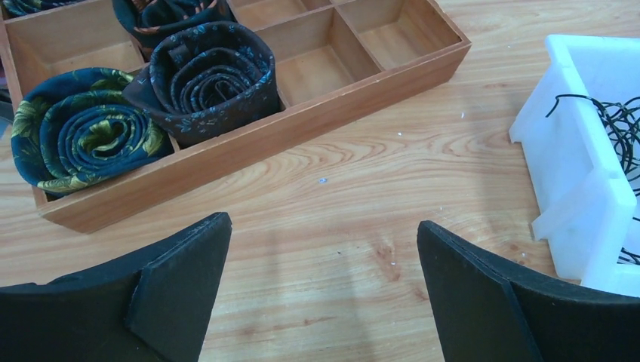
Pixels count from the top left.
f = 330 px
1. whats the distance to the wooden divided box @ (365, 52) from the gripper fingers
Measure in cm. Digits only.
17.8
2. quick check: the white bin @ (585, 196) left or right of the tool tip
right
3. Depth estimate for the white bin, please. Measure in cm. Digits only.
18.1
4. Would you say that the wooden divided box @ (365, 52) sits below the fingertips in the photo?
no
